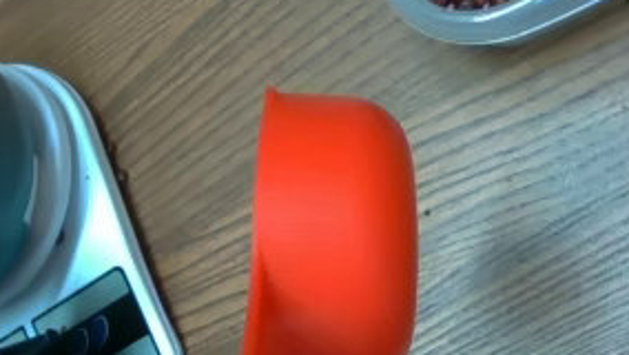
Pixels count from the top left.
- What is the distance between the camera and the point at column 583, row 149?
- Roughly 30.5 cm.
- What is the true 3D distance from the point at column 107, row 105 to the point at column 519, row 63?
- Roughly 23.0 cm.
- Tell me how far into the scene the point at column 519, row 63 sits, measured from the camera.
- Roughly 32.2 cm.
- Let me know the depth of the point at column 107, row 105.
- Roughly 41.4 cm.
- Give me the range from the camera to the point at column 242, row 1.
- Roughly 38.8 cm.
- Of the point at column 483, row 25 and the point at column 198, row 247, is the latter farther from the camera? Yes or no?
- Yes.
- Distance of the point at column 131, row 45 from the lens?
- Roughly 41.4 cm.
